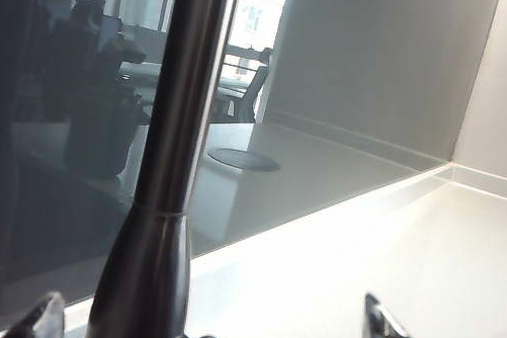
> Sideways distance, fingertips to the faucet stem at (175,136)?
For the faucet stem at (175,136): 24 millimetres left.
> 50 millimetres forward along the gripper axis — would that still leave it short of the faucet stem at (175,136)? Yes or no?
Yes.
